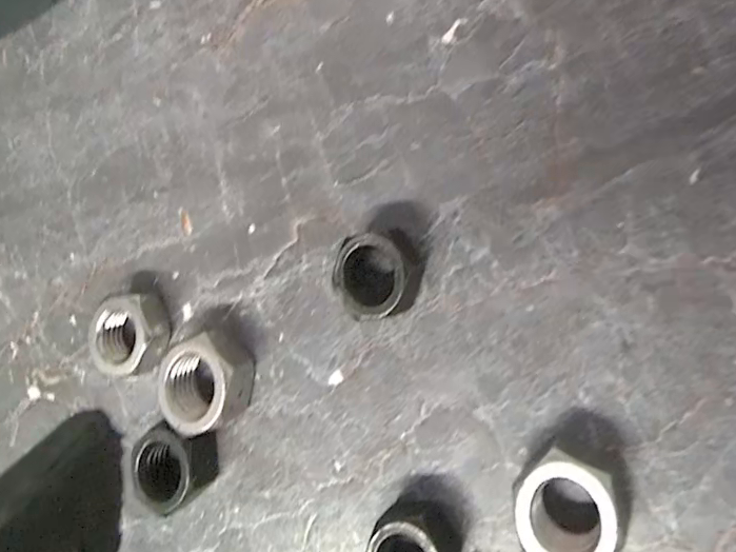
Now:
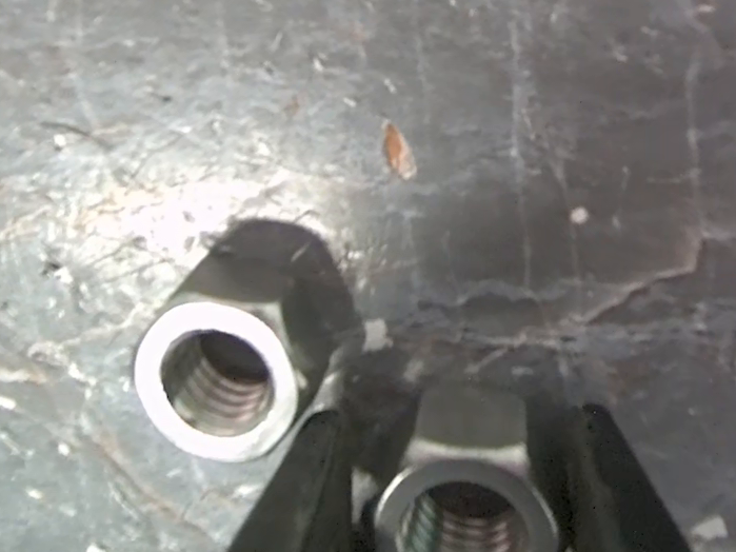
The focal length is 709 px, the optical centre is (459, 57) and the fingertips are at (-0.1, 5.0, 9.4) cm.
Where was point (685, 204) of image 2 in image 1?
[288, 211]
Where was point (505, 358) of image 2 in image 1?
[236, 308]
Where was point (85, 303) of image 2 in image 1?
[80, 332]
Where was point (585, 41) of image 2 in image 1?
[240, 155]
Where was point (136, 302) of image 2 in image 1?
[94, 324]
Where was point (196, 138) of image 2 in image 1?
[117, 239]
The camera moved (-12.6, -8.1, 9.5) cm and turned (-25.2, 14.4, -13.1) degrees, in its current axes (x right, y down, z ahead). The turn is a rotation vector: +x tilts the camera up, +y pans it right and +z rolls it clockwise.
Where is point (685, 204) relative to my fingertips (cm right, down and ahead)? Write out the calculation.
In image 1: (288, 211)
Lens distortion: small
Without the rotation = (288, 211) rotated by (25.2, -14.4, 13.1) degrees = (80, -177)
Parallax in x = 80 − 685 = -605 px
Pixels from centre = 80 − 459 = -379 px
Depth = (focal length × move right − pixels from centre × move ahead) / parallax = (709 × (-12.6) − (-379) × 9.5) / (-605) = (-8933.4 − (-3600.5)) / (-605) = -5332.9 / (-605) = 8.8 cm
Right of the camera = (x − centre x) × depth / focal length = (685 − 459) × 8.8 / 709 = 2.8 cm
Down from the camera = (y − centre y) × depth / focal length = (204 − 57) × 8.8 / 709 = 1.8 cm
Offset = (right, down, depth) − fingertips = (2.8, 1.8, 8.8) − (-0.1, 5.0, 9.4) = (2.9, -3.2, -0.6) cm
Would the fingertips close on that exact spot? no
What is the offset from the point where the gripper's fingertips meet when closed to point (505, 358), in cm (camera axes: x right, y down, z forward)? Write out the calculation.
In image 1: (236, 308)
Lens distortion: small
Without the rotation = (236, 308) rotated by (25.2, -14.4, 13.1) degrees = (11, -85)
Parallax in x = 11 − 505 = -494 px
Pixels from centre = 11 − 459 = -448 px
Depth = (focal length × move right − pixels from centre × move ahead) / parallax = (709 × (-12.6) − (-448) × 9.5) / (-494) = (-8933.4 − (-4256)) / (-494) = -4677.4 / (-494) = 9.5 cm
Right of the camera ≈ 0.6 cm
Down from the camera ≈ 3.8 cm
Offset = (right, down, depth) − fingertips = (0.6, 3.8, 9.5) − (-0.1, 5.0, 9.4) = (0.7, -1.2, 0.1) cm
Would the fingertips close on that exact spot? maybe
